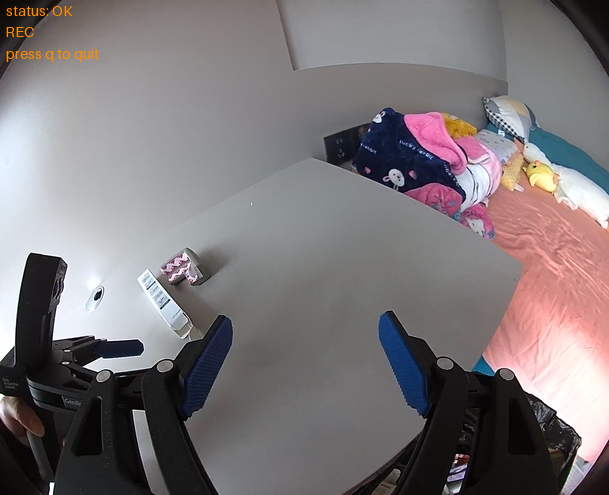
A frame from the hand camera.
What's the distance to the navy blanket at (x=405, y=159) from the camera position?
46.6 cm.
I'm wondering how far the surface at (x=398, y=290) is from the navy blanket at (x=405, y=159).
35.0 cm.
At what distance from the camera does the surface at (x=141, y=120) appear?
29.1 cm.
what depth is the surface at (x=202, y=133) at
37.4 cm.
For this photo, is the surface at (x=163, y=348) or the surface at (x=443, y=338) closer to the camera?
The surface at (x=443, y=338).
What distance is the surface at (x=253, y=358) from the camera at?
22.0 cm.
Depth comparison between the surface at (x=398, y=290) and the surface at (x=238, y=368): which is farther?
The surface at (x=398, y=290).
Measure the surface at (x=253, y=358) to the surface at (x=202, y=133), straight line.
38.7 cm.
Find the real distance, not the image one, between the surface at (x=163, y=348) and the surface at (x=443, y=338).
32.6 cm.
